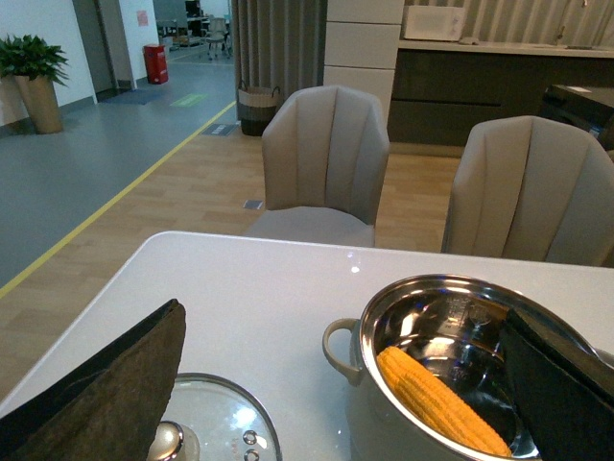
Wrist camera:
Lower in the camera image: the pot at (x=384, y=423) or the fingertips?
the pot at (x=384, y=423)
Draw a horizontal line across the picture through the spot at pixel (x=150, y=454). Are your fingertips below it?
no
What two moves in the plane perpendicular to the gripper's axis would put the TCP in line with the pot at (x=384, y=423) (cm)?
right: 6.2 cm, down: 24.7 cm
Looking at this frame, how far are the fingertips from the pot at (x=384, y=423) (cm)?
about 28.8 cm
